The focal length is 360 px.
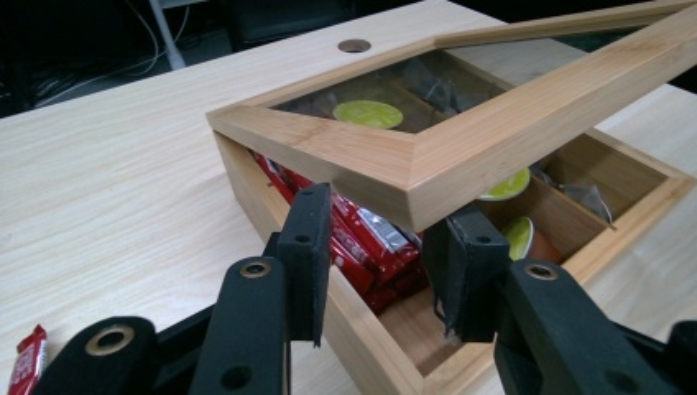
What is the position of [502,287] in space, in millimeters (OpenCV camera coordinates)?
(31, 18, 72)

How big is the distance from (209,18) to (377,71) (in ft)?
7.391

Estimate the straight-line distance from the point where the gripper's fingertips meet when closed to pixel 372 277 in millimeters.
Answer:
88

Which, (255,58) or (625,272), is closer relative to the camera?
(625,272)

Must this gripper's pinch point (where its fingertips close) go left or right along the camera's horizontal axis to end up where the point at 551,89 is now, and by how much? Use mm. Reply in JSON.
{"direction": "right", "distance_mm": 54}

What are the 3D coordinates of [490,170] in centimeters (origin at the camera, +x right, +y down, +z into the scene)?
(3.5, -0.7, 8.8)

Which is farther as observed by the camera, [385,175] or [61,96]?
[61,96]

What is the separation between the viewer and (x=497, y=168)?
90mm

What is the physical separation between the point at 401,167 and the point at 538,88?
0.067 meters

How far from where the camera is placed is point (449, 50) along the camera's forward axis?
0.315 meters

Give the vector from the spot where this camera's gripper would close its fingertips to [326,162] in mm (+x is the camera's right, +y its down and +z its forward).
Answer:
(-16, -18, -10)

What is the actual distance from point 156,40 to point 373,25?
5.846 feet

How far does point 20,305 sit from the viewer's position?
25.2 cm

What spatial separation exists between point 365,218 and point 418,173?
133 mm

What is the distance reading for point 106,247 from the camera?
0.284 meters

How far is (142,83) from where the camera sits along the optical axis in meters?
0.470

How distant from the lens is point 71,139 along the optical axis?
38.7 cm

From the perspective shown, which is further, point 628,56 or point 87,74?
point 87,74

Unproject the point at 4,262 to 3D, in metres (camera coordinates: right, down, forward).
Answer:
(-0.268, 0.050, 0.277)

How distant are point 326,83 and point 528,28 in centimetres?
15.5

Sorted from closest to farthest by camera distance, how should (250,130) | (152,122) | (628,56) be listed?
1. (628,56)
2. (250,130)
3. (152,122)

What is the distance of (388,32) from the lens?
0.562 m

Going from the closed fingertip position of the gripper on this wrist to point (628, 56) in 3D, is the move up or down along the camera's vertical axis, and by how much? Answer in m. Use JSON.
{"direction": "up", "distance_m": 0.060}

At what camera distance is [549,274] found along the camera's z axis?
68 mm

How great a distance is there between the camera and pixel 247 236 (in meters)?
0.289

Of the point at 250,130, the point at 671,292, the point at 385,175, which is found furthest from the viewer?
the point at 671,292

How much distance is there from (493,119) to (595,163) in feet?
0.685
